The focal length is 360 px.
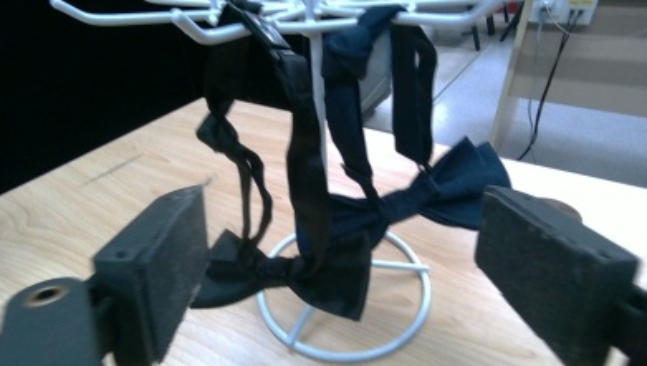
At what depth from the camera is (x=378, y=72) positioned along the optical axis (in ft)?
6.244

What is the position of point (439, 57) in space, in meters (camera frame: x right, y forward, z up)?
(0.907, 2.859, 0.988)

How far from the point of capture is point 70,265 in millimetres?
318

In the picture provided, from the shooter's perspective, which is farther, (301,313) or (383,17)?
(301,313)

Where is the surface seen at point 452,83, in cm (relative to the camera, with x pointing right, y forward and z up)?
(84.4, 238.6, 65.1)

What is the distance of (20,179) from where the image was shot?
97.3 cm

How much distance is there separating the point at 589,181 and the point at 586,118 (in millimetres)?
1909

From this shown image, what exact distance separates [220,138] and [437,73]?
8.741 ft

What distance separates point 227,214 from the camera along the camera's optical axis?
0.368 m

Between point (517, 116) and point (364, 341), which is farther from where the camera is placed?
point (517, 116)

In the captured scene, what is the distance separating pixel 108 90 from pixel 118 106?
0.061 meters

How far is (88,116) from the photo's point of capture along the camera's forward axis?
1094 mm

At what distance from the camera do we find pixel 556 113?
1983mm

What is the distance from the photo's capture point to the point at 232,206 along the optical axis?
0.377 meters

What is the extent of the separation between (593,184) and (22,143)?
125.6 cm

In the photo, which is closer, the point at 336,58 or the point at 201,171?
the point at 336,58

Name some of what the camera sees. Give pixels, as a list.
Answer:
- white wire stand (316,63)
- black bow tie (295,277)
- navy bow tie (452,189)

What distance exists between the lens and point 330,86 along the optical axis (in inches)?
5.84
